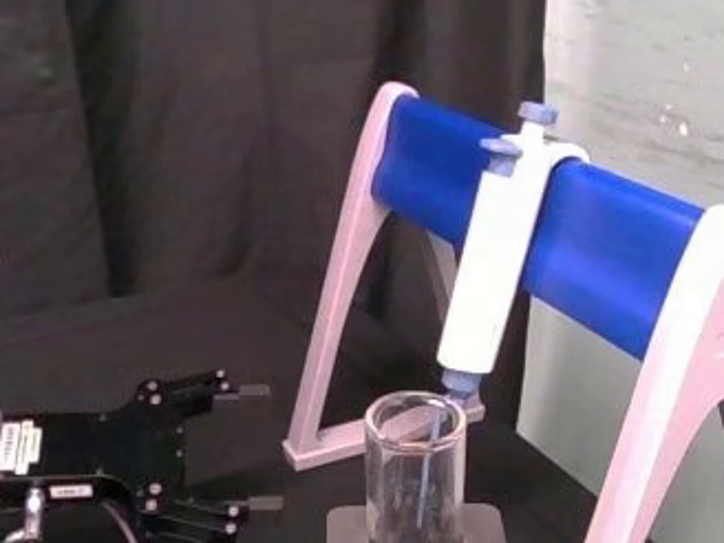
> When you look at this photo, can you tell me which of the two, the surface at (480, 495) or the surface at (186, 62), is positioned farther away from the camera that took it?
the surface at (186, 62)
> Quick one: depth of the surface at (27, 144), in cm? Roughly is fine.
79 cm
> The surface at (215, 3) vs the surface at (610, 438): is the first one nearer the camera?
yes
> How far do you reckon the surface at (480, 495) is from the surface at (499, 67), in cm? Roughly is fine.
49 cm
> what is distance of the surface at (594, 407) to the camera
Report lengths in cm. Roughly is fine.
104 cm
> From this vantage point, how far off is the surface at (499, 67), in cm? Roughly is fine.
93 cm
